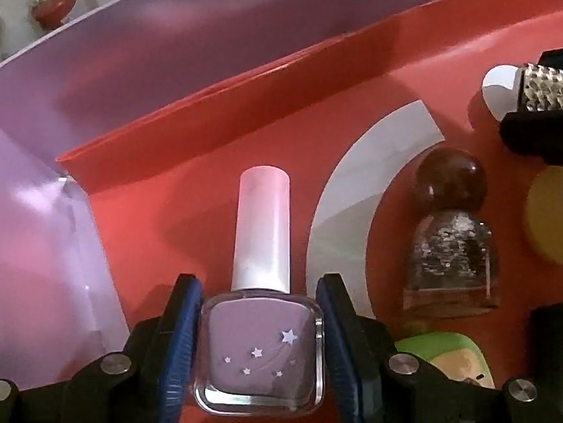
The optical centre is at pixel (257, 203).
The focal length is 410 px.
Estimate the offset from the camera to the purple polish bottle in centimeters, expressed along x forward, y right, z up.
[9.9, 0.1, -4.7]
